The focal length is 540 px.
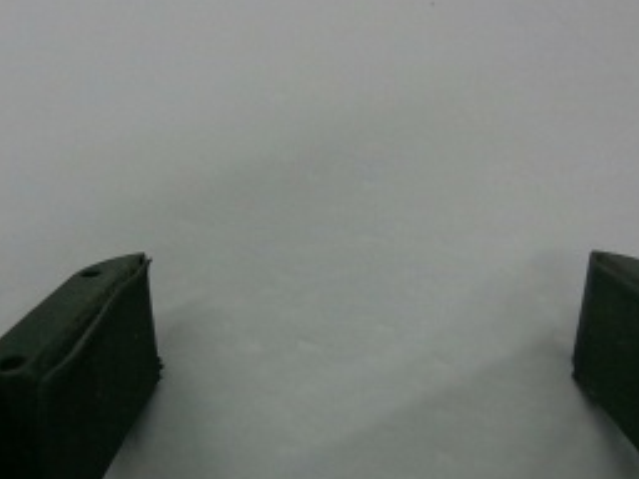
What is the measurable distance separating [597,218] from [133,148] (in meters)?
0.10

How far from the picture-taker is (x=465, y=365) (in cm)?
10.0

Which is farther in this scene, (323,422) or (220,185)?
(220,185)

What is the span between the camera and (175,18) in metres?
0.15

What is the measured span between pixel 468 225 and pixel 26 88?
0.363 feet

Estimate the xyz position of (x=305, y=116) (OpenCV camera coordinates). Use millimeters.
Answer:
(-3, -29, 129)

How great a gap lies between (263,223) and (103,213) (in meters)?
0.03

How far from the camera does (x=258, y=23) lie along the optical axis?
0.14 m

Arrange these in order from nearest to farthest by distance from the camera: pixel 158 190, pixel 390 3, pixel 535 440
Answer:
pixel 535 440 < pixel 158 190 < pixel 390 3

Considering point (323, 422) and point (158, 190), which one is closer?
point (323, 422)

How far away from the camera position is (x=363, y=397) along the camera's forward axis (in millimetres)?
96

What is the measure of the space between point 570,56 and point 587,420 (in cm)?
9.5

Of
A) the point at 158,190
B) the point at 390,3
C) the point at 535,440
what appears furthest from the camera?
the point at 390,3

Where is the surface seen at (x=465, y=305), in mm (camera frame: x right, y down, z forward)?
(29, 13, 106)

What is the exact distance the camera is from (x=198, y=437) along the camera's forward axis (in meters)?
0.09

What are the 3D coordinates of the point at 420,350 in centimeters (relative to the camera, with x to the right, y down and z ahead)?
(1.9, 2.1, 10.1)

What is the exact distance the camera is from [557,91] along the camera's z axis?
0.443 feet

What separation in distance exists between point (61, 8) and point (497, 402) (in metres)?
0.15

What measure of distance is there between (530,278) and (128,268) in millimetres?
76

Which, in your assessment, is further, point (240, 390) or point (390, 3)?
point (390, 3)

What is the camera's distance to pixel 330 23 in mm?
146

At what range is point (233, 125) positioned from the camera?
128 millimetres

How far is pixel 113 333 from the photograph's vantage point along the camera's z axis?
0.07 meters
